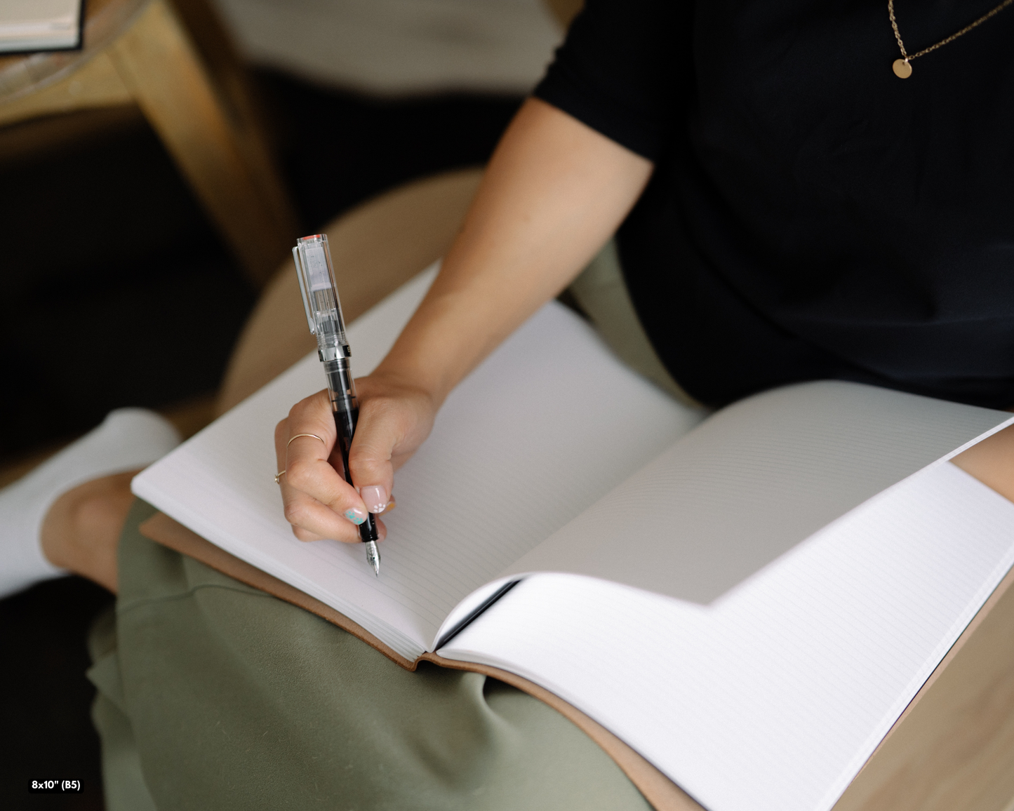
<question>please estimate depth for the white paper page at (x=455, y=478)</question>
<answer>About 50 cm from the camera.</answer>
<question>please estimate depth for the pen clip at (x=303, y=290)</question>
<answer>About 45 cm from the camera.</answer>
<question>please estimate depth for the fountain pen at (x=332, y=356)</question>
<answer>About 45 cm from the camera.</answer>
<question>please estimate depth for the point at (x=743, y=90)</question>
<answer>About 44 cm from the camera.</answer>
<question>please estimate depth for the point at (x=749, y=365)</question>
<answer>About 51 cm from the camera.</answer>
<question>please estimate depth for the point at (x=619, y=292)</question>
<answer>About 56 cm from the camera.</answer>
